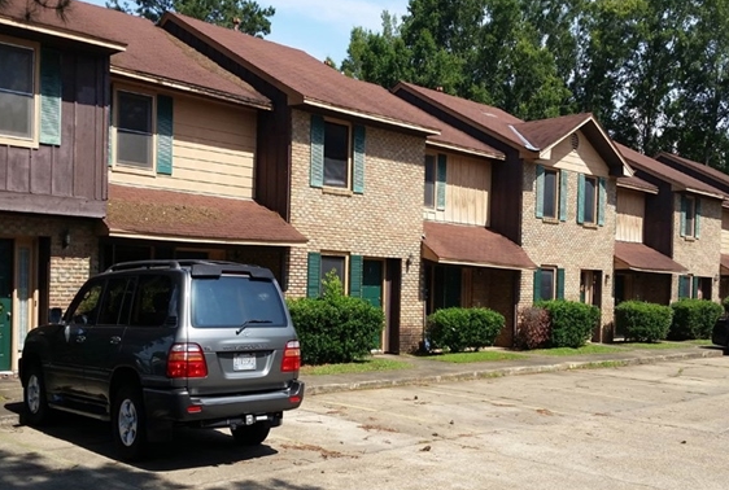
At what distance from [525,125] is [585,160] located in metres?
2.31

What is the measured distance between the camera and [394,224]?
2175 centimetres

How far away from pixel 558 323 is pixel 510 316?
142cm

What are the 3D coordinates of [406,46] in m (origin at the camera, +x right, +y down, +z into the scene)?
(2.71, -12.78, 56.63)

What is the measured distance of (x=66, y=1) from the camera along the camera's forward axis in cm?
1278

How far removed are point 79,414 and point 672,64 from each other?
54732 millimetres

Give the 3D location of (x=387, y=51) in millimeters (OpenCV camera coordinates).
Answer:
(1312, -11166, 50811)

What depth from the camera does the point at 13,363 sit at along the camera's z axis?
49.9 ft

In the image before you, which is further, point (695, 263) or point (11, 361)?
point (695, 263)

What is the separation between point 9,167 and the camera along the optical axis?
14.3m

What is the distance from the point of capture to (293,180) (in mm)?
19242

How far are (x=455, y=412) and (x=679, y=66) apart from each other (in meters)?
50.3

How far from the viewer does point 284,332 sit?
372 inches

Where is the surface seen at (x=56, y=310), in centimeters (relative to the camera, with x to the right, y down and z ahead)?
(-370, 79, 1056)

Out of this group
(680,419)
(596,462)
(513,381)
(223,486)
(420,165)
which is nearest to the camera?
(223,486)

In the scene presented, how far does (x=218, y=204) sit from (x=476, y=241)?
8733 mm

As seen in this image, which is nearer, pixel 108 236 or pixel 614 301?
pixel 108 236

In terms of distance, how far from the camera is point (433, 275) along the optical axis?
24511 millimetres

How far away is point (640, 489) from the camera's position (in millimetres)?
8448

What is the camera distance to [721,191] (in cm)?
4149

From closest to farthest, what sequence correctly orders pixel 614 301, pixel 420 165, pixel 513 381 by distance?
pixel 513 381, pixel 420 165, pixel 614 301

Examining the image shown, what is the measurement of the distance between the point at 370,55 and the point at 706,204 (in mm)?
21679

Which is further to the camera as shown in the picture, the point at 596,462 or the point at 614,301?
the point at 614,301
